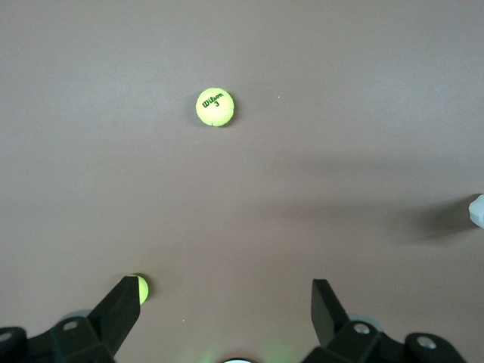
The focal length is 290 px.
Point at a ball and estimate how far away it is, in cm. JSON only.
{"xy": [214, 107], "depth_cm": 51.3}
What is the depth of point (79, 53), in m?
0.56
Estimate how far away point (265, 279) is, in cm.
64.5
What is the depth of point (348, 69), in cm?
55.7
